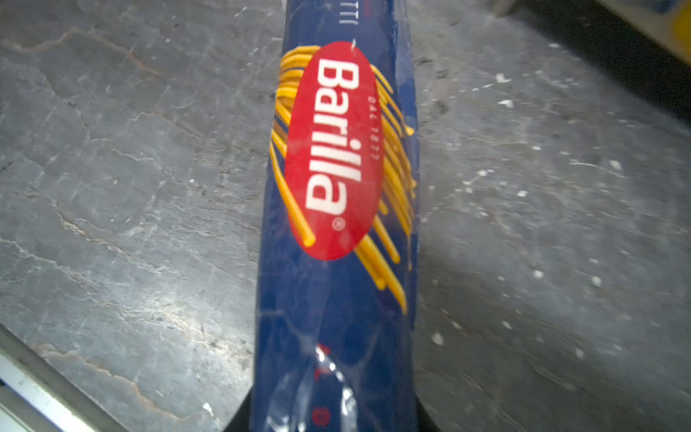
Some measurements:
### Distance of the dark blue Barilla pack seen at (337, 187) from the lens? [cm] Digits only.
7.0

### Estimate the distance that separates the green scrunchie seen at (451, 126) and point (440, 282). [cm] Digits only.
not in this picture

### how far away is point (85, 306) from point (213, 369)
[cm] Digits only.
9.2

